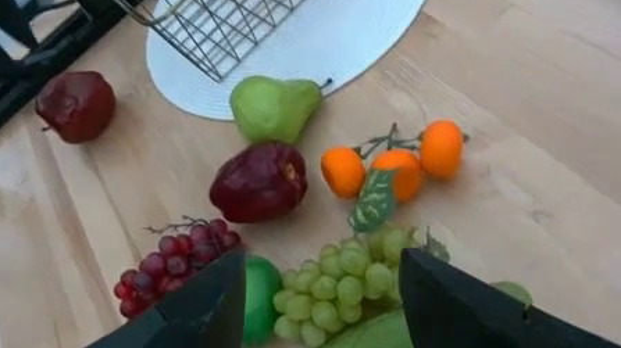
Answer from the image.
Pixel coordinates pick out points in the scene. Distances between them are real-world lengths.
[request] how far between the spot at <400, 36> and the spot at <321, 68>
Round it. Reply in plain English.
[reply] Best guess: 3 inches.
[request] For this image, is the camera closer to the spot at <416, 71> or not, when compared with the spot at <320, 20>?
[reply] yes
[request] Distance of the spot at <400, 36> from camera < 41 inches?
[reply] yes
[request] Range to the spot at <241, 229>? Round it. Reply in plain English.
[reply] The camera is 16 inches from the spot at <241, 229>.
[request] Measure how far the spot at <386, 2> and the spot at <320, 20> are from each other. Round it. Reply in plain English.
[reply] roughly 3 inches
